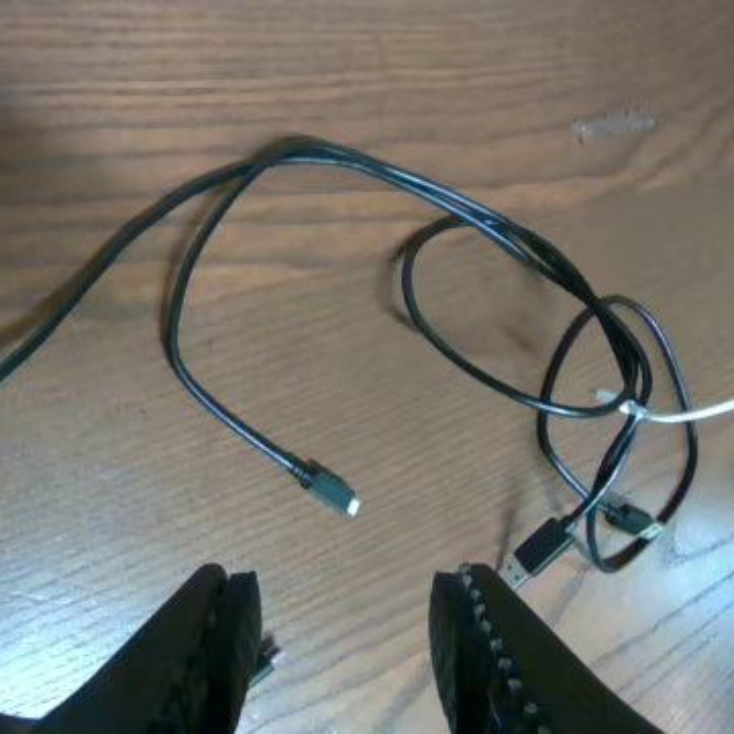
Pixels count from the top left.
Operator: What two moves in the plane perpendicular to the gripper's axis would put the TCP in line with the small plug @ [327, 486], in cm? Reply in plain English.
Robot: It's 0.8 cm left and 9.5 cm down.
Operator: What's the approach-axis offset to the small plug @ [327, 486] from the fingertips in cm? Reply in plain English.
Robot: Around 15.7 cm forward.
